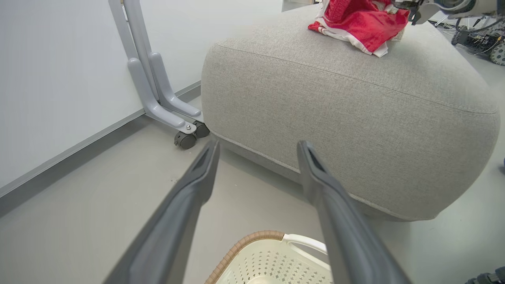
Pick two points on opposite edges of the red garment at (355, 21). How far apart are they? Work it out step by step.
True size ≈ 12.6 cm
Edge pixels: (324, 12), (396, 33)
Size in the image = √((396 - 324)² + (33 - 12)²) = 75 px
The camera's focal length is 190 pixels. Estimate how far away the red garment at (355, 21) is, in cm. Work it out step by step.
Distance = focal length × true size / size in the image = 190 × 12.6 / 75 = 31.9 cm
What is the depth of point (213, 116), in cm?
46.5
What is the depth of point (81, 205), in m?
0.45
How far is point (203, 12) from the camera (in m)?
0.69
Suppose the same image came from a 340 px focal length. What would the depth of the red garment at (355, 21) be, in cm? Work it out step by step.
Distance = focal length × true size / size in the image = 340 × 12.6 / 75 = 57.1 cm
